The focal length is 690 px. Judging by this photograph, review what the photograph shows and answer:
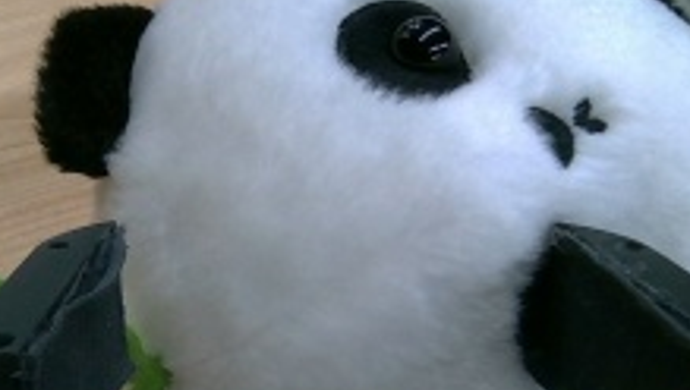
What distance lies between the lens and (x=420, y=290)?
0.110 m

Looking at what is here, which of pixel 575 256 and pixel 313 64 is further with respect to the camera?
pixel 313 64

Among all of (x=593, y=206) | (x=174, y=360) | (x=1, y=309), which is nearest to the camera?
(x=1, y=309)

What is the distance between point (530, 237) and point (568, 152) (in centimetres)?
1.9

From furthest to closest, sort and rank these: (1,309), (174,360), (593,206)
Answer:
(174,360)
(593,206)
(1,309)

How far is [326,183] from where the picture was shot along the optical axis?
11.6 cm

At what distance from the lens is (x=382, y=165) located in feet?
0.380

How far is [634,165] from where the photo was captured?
10.1cm

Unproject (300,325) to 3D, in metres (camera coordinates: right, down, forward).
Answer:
(-0.008, 0.022, 0.113)

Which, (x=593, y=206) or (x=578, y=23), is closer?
(x=593, y=206)

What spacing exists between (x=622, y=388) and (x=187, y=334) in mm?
73

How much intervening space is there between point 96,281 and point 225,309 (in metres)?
0.038

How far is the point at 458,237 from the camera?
0.101m

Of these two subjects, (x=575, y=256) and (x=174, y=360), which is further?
(x=174, y=360)

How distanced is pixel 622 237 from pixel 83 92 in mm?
103

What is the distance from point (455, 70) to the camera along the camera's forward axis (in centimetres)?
12.8

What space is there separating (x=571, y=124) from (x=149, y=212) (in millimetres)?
77

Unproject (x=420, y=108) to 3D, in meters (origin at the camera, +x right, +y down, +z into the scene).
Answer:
(0.012, -0.014, 0.121)

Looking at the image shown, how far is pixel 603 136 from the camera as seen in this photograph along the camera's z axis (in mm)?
113

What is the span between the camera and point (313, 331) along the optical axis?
0.368ft

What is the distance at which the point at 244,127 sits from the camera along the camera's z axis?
0.124 meters

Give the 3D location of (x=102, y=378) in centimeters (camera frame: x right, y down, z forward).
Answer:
(-3.0, 2.3, 8.1)
